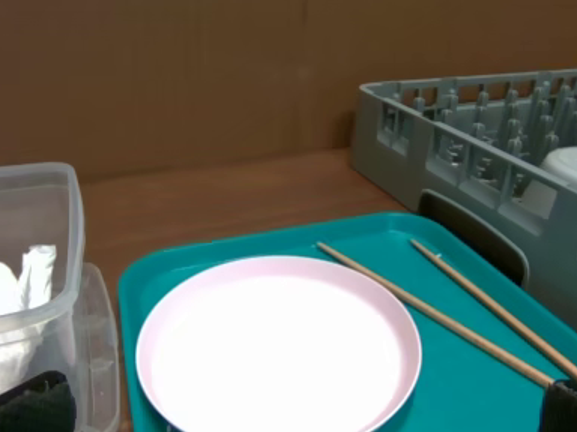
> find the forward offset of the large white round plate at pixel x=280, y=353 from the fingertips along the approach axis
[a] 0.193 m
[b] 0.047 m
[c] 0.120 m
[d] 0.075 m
a
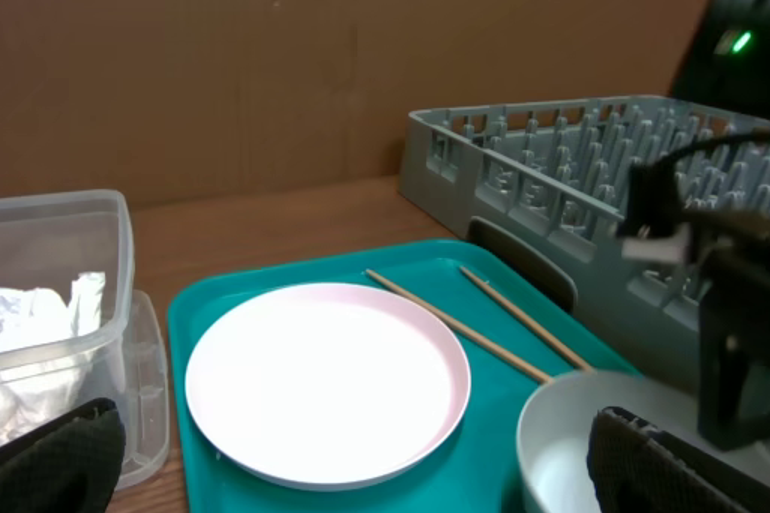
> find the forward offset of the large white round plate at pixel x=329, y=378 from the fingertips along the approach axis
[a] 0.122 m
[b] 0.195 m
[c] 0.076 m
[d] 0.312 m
b
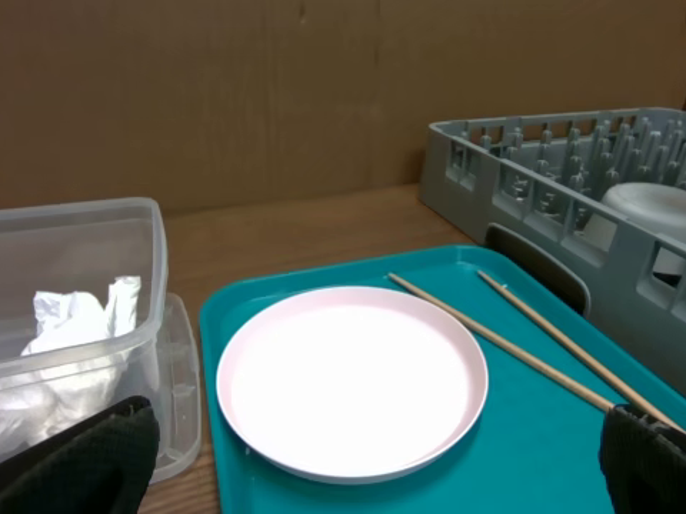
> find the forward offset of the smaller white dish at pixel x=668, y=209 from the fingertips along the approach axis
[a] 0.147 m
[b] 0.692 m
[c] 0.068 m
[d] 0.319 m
d
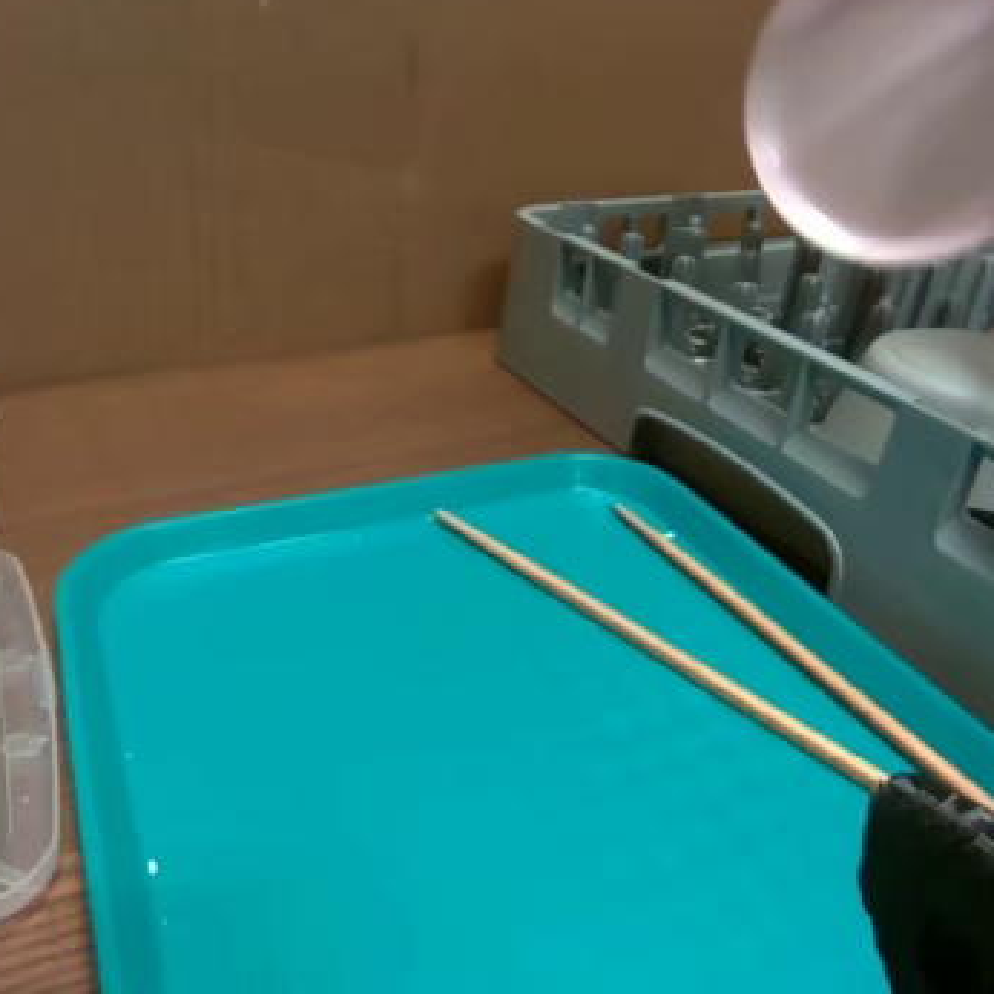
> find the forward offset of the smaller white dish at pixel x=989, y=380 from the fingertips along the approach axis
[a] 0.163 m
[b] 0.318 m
b
